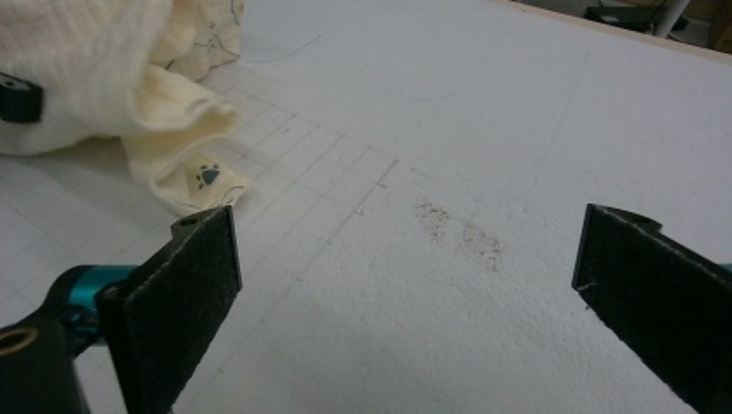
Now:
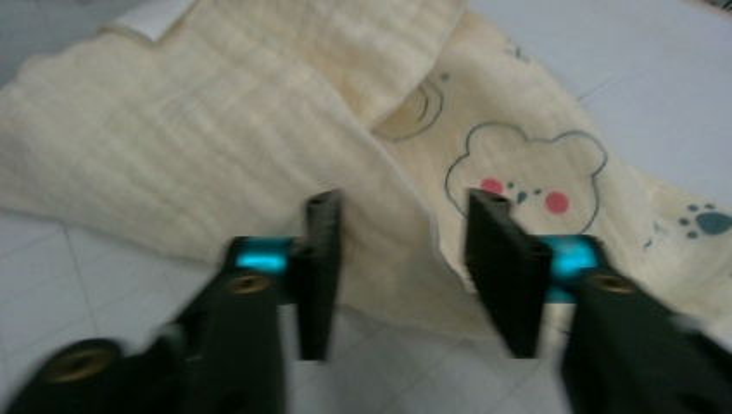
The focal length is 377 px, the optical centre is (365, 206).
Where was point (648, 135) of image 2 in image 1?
[355, 48]
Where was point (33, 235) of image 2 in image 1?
out of view
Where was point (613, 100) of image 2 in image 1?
[337, 35]
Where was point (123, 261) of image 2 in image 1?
[18, 175]
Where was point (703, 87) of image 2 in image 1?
[391, 18]
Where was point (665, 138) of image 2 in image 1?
[365, 47]
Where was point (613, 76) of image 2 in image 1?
[338, 23]
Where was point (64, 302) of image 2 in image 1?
out of view
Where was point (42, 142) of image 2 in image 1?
out of view
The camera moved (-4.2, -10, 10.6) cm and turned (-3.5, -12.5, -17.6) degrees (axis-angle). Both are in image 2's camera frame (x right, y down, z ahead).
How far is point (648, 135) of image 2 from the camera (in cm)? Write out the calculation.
Match in image 1: (355, 48)
Lens distortion: small
Corrected for the turn = (355, 48) rotated by (3.5, 12.5, 17.6) degrees = (493, 32)
Parallax in x = 493 - 648 = -155 px
Pixels from centre = 493 - 365 = 128 px
Depth = (focal length × move right - pixels from centre × move ahead) / parallax = (377 × (-4.2) - 128 × 10.6) / (-155) = (-1583.4 - 1356.8) / (-155) = -2940.2 / (-155) = 19.0 cm
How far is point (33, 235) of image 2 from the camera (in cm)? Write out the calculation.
Match in image 1: out of view, so can't triangulate
Depth by eye ≈ 13.8 cm
